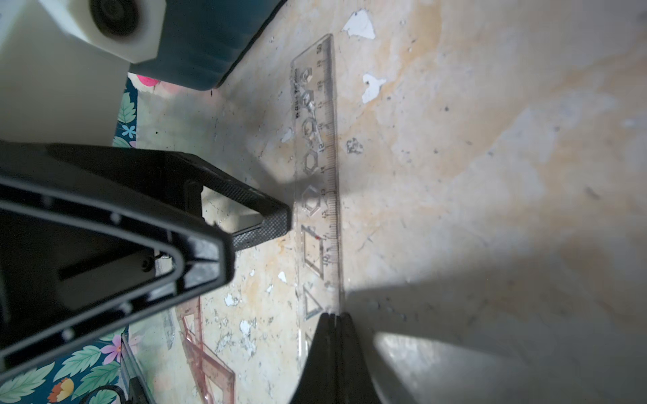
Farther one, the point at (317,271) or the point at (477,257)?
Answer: the point at (317,271)
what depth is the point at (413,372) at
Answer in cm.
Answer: ~8 centimetres
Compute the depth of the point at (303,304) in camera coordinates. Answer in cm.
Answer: ~12 centimetres
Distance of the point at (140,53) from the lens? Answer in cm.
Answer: ~10 centimetres
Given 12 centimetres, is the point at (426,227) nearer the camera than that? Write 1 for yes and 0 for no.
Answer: 1
